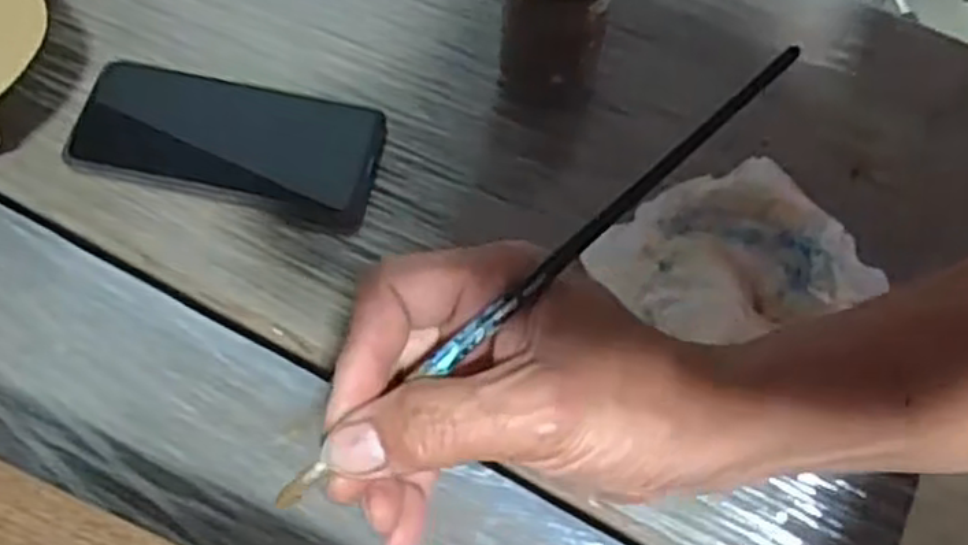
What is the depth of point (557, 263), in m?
0.288
